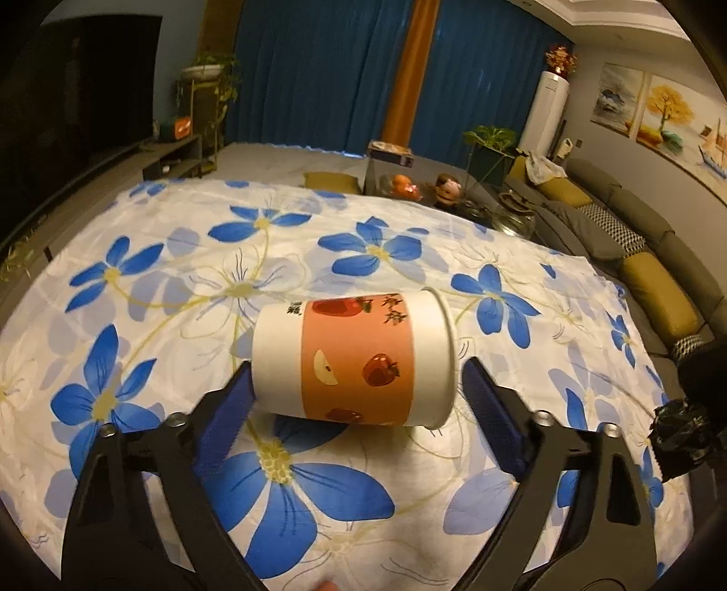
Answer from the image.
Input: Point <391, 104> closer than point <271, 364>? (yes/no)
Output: No
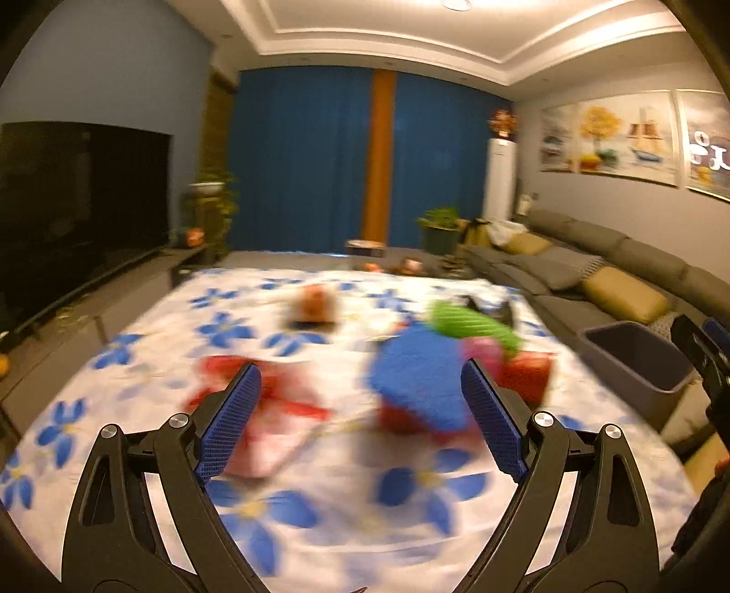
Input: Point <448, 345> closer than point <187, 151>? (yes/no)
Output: Yes
